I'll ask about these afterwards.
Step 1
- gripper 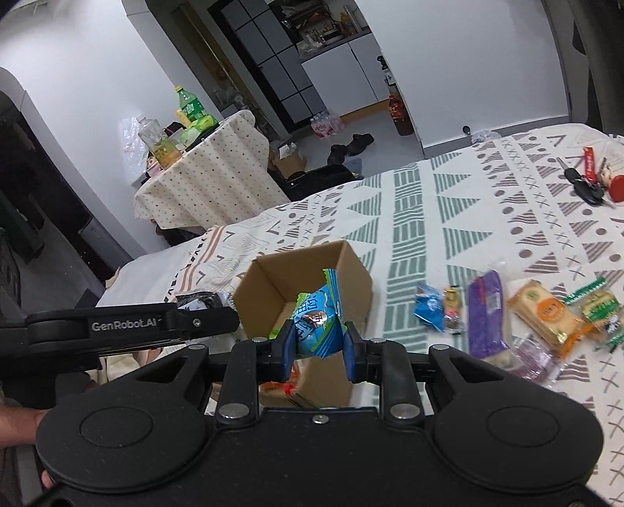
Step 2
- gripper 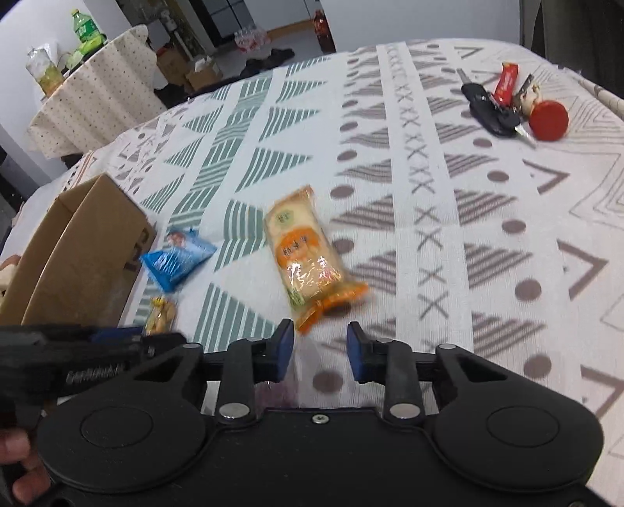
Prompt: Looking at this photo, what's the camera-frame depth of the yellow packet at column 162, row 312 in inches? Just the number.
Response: 8.2

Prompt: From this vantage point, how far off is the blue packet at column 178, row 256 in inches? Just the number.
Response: 8.8

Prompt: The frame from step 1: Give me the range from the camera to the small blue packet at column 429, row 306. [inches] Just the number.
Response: 12.1

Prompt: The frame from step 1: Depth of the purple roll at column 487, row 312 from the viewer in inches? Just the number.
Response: 10.1

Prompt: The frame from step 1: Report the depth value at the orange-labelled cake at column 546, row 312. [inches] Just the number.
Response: 8.7

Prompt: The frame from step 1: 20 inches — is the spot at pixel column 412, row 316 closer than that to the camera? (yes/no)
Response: yes

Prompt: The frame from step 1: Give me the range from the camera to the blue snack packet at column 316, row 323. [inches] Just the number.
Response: 5.1

